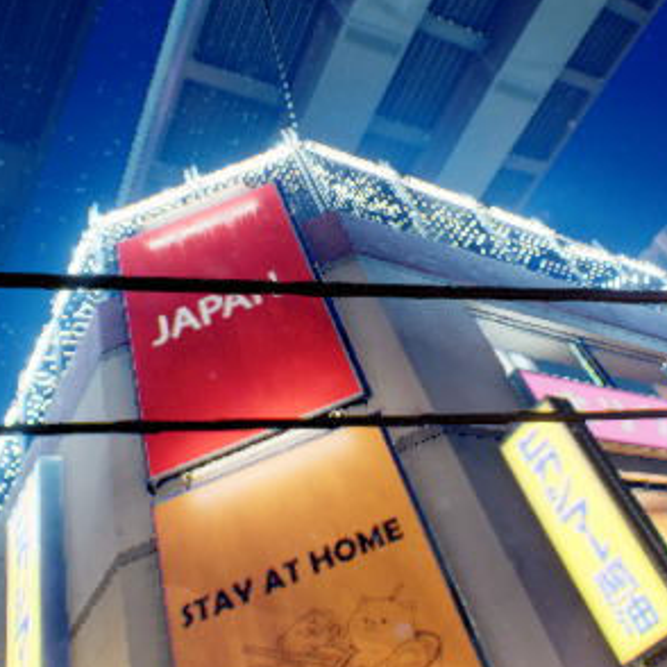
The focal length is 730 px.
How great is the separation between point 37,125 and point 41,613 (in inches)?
682

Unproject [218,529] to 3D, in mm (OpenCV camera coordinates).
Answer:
(-1195, 2021, 7671)

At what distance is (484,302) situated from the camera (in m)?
11.1

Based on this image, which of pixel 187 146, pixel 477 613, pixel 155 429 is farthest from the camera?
pixel 187 146

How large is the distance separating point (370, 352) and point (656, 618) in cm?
406

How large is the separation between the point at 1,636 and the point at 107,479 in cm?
345

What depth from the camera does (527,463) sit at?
25.9 feet

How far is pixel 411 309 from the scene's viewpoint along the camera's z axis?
9.68 meters

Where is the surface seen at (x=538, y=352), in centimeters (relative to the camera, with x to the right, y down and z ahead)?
(348, 29, 1236)

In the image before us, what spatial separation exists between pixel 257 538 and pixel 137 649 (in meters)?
1.56

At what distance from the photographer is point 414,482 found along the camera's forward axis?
7712 millimetres

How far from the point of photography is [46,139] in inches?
868

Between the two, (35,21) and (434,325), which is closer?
(434,325)

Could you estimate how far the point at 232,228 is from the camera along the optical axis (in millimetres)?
10637

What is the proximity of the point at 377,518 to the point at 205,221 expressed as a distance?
556cm

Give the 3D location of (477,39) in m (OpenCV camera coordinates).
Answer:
(4.52, -9.27, 22.34)

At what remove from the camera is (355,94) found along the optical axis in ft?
69.0

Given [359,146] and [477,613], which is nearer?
[477,613]

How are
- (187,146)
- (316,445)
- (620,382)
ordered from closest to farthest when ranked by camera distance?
(316,445)
(620,382)
(187,146)

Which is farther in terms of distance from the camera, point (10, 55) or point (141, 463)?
point (10, 55)

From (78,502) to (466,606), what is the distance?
5.33 metres

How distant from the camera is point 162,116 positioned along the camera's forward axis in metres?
21.8

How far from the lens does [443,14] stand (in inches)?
853
